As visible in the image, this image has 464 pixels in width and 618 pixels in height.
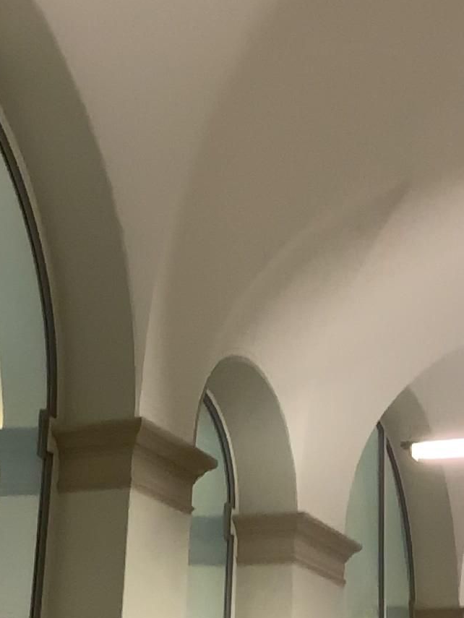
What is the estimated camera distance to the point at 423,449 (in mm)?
4483

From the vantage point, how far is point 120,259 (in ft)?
14.9

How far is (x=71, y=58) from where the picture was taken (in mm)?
4270

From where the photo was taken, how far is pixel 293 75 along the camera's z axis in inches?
180

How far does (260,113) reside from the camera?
4615mm

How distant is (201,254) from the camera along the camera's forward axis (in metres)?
4.78

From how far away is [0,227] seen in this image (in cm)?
456

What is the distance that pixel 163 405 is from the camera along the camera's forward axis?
466 centimetres

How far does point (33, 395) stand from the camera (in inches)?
186
